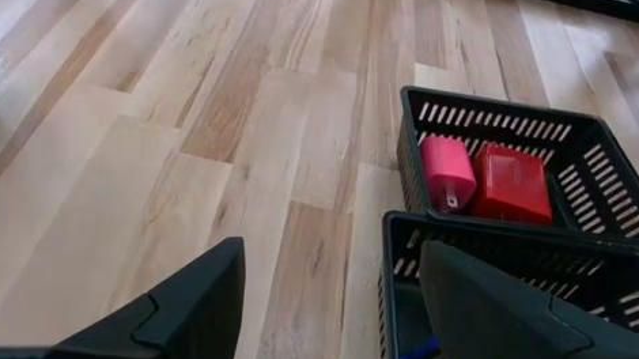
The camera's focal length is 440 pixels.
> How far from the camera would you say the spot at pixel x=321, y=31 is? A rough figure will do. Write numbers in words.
forty-four centimetres
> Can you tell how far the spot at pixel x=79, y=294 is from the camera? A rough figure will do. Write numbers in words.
twenty-three centimetres
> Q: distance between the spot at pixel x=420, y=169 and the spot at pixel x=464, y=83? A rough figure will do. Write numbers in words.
twenty centimetres
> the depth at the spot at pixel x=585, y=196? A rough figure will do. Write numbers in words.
thirty-three centimetres
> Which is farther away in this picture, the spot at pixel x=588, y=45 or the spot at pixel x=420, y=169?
the spot at pixel x=588, y=45
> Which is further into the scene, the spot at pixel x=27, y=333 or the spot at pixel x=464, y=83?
the spot at pixel x=464, y=83
